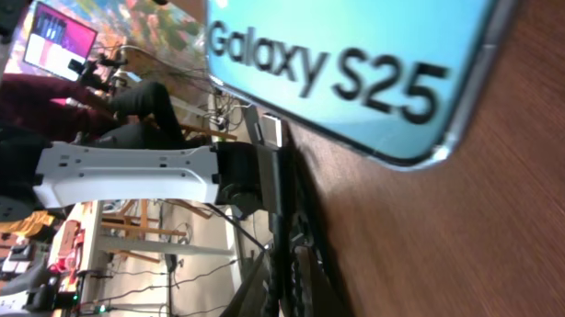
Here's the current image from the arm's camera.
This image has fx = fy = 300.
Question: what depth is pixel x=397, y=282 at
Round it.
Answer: About 36 centimetres

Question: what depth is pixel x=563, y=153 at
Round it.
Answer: About 28 centimetres

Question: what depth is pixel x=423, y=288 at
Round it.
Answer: About 33 centimetres

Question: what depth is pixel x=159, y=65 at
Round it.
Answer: About 243 centimetres

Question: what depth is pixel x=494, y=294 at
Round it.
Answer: About 29 centimetres

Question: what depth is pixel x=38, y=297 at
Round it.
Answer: About 103 centimetres

